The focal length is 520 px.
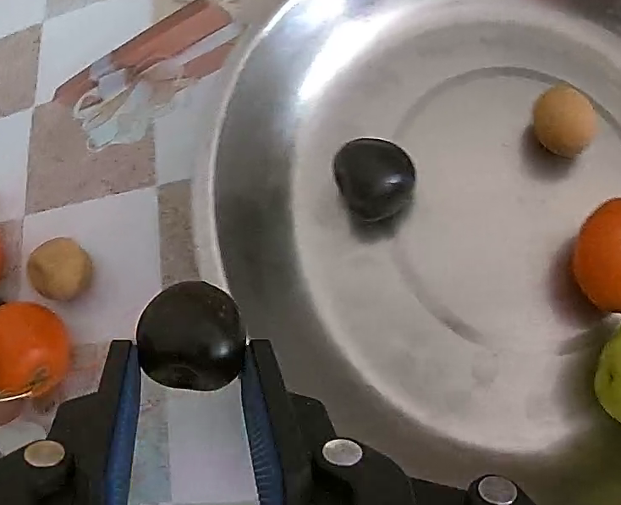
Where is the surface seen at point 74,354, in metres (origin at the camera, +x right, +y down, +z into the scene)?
(-0.090, 0.041, 0.183)

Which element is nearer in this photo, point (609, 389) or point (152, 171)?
point (609, 389)

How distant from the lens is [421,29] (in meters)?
0.207

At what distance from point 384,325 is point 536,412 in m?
0.062

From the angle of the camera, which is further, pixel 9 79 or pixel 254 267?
pixel 9 79

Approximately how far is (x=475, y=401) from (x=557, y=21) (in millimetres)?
163

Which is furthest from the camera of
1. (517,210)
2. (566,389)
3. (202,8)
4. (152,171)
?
(202,8)

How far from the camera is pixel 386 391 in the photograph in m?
0.165

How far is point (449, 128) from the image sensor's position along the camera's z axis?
0.195m

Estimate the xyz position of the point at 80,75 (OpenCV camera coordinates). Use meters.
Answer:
(-0.111, -0.088, 0.227)

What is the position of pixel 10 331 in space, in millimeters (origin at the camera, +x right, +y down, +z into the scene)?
(-101, 29, 155)

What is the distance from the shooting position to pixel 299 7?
0.186 meters

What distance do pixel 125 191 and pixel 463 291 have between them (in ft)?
0.452

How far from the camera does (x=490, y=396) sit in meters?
0.162

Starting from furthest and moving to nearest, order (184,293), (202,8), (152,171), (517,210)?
(202,8) → (152,171) → (517,210) → (184,293)

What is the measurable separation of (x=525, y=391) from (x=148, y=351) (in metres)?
0.123

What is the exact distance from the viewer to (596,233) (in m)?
0.151

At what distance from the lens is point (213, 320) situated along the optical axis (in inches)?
4.62

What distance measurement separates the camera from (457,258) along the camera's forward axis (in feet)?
0.588

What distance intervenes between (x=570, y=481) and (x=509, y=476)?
0.022 metres

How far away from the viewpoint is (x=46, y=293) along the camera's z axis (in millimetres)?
176

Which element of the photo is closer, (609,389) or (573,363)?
(609,389)

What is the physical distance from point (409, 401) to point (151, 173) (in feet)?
0.439
